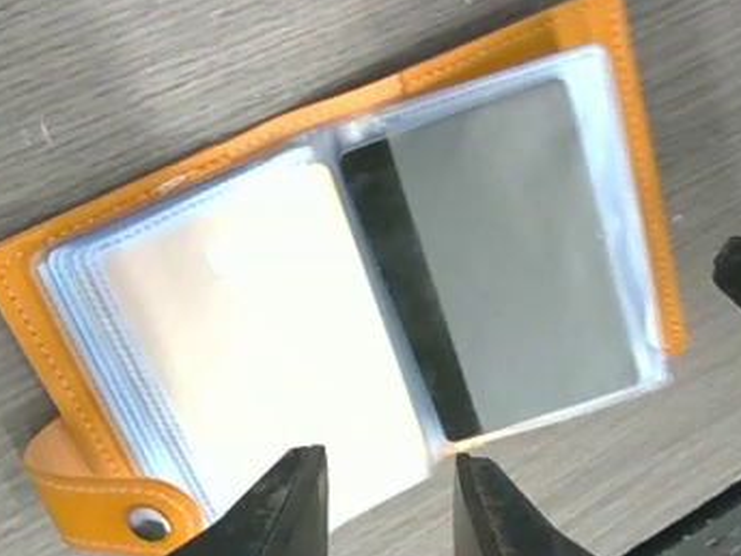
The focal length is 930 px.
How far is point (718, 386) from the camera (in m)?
0.309
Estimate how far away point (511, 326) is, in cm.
22.9
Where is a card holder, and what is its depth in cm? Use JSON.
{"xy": [126, 464], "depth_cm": 20.5}
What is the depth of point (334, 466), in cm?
23.3
